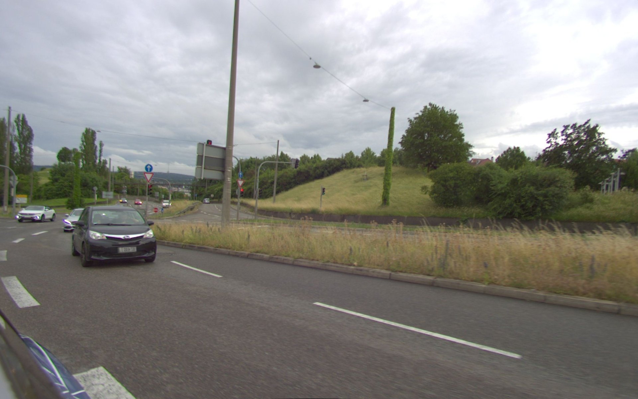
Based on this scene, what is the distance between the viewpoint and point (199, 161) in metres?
14.7

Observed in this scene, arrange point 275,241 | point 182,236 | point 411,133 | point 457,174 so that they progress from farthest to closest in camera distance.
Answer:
1. point 411,133
2. point 457,174
3. point 182,236
4. point 275,241

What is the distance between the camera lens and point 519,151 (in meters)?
63.8

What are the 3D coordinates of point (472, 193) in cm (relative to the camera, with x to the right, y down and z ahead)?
(1388, -43, 2910)

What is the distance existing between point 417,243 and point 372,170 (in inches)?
1879

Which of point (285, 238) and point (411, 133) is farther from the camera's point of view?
point (411, 133)

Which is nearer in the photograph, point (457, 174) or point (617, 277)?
point (617, 277)

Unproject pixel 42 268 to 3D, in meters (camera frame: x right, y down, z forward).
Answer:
(-6.89, 1.72, 8.42)

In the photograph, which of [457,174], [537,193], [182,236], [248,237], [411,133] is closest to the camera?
[248,237]

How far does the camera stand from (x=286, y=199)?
58616mm

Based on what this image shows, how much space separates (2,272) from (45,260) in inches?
73.3

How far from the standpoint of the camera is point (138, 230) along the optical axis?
9.84 m

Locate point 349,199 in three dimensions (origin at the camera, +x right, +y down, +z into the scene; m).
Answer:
(4.45, 0.07, 42.19)

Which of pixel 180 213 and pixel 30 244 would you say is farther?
pixel 180 213

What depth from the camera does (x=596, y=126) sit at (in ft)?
165

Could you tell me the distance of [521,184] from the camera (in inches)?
1025

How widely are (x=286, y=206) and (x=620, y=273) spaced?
4454cm

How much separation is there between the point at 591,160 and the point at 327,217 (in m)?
40.4

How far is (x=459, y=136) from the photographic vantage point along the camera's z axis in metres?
44.7

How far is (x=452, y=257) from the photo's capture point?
26.3ft

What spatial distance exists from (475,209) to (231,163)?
74.3 ft

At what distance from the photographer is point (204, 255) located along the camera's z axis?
38.6ft

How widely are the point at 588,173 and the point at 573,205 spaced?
28226 millimetres
